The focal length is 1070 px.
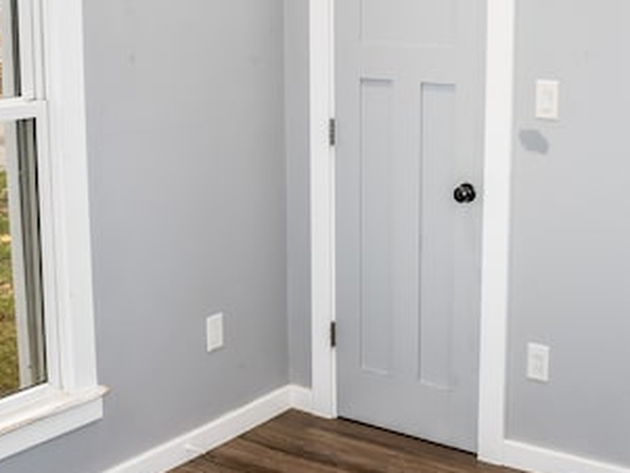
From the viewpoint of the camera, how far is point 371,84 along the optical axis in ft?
11.9

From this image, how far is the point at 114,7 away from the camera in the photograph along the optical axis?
316 cm

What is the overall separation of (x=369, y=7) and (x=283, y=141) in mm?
601

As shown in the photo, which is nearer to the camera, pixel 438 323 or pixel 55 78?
pixel 55 78

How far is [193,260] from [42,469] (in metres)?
0.79

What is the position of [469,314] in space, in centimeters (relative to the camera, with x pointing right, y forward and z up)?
(52, 356, -26)

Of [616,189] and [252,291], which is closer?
[616,189]

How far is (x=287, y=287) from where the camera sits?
13.1 feet

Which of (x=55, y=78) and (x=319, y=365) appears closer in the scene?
(x=55, y=78)

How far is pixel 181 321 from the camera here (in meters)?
3.60

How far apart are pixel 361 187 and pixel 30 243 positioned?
1.13 meters

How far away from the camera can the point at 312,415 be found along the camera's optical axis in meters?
4.01

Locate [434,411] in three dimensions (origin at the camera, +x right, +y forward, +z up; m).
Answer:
(0.41, 3.71, -0.60)

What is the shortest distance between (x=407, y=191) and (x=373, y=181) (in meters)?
0.14

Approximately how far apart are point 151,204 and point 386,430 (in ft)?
3.89

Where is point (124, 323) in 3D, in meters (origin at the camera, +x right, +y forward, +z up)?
(-0.58, 3.39, -0.26)

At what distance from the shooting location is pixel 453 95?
11.3ft

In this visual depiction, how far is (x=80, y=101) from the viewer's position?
312 centimetres

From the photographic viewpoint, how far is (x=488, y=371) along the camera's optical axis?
11.6 feet

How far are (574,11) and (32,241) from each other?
68.1 inches

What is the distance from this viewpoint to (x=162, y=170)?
3.42 m
